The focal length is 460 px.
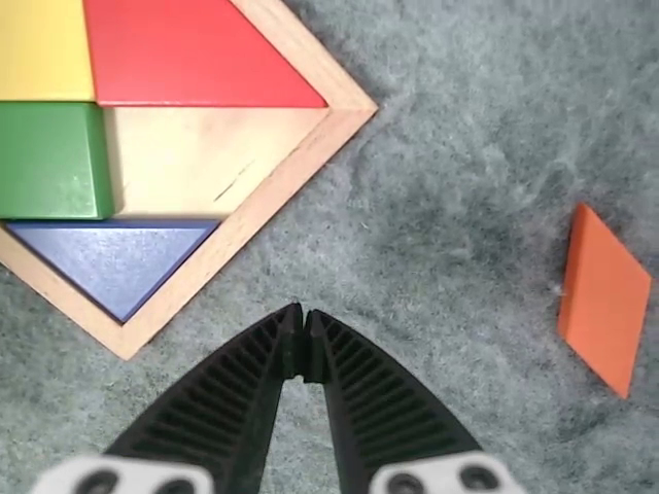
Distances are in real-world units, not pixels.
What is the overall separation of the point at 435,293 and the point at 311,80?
0.271 feet

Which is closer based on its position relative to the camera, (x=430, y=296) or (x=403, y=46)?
(x=403, y=46)

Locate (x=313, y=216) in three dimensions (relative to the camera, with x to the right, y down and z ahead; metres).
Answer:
(-0.009, -0.011, 0.157)

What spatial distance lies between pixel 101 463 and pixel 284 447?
117 millimetres

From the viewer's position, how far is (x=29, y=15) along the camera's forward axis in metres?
0.131

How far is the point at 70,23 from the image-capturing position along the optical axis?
13.2 centimetres

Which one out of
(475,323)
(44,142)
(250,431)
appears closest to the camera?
(250,431)

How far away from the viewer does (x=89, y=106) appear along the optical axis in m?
0.138

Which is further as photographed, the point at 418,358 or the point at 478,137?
the point at 418,358

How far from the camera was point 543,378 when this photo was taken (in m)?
0.174

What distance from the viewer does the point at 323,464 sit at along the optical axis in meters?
0.182

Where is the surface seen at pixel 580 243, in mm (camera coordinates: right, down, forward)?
(79, -1, 153)

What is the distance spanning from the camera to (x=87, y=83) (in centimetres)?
13.6

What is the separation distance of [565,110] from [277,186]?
9.4 centimetres

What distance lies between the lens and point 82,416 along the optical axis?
17.7cm

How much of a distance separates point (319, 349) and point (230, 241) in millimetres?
53

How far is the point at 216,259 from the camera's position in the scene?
0.152 metres

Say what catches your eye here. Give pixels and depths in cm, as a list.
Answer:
- orange parallelogram (602, 300): 15.7 cm
